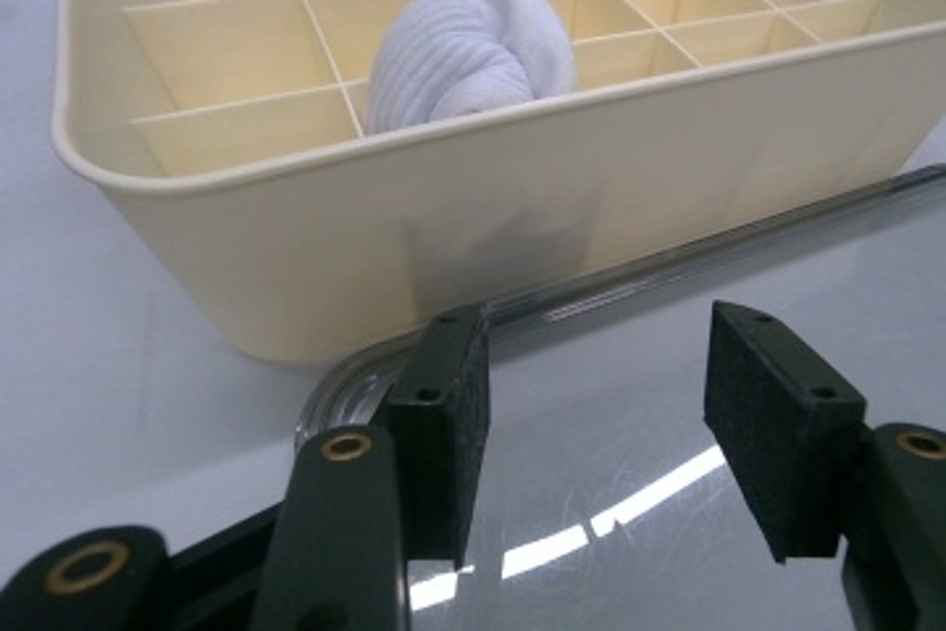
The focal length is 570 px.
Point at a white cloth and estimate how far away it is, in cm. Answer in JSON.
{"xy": [474, 53], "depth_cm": 16.0}
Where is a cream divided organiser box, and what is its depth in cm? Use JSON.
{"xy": [752, 106], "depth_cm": 15.8}
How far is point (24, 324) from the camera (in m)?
0.17
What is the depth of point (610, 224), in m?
0.18
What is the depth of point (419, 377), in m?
0.08
